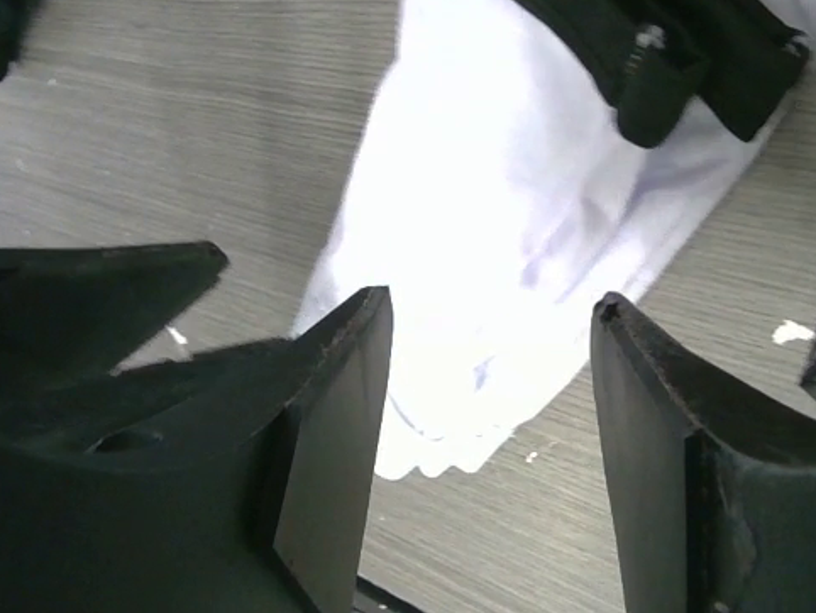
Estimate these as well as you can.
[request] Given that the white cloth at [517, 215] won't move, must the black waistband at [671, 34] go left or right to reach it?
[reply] left
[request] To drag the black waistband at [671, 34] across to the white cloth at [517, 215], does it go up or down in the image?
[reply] down
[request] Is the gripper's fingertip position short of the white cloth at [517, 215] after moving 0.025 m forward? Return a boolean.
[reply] true
